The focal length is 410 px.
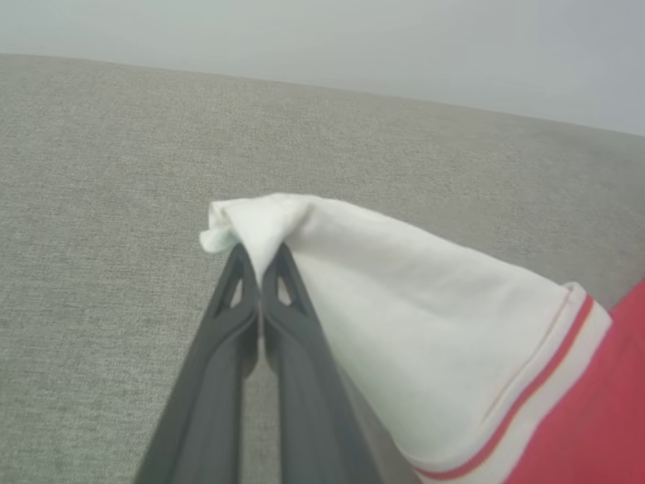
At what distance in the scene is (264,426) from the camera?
0.176m

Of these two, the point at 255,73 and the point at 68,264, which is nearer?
the point at 68,264

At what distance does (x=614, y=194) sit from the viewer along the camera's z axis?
0.374 m

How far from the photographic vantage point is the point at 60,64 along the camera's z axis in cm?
37.8

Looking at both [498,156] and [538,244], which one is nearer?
[538,244]

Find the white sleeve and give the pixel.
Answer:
(414, 334)

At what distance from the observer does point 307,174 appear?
298 millimetres

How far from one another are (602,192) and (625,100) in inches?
18.86

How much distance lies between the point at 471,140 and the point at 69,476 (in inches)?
15.43

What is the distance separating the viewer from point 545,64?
25.70 inches

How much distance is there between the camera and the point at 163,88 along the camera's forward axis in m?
0.365

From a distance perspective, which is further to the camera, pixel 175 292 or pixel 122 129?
pixel 122 129

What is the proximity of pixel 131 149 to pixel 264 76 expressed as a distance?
0.379 m

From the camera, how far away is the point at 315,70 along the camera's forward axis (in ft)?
1.997

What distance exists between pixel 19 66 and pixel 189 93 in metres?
0.177

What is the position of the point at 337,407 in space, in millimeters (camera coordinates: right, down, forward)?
(2, 25, 64)

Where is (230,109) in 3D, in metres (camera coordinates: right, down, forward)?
(-0.082, -0.119, 0.353)

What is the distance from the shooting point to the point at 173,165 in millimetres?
277
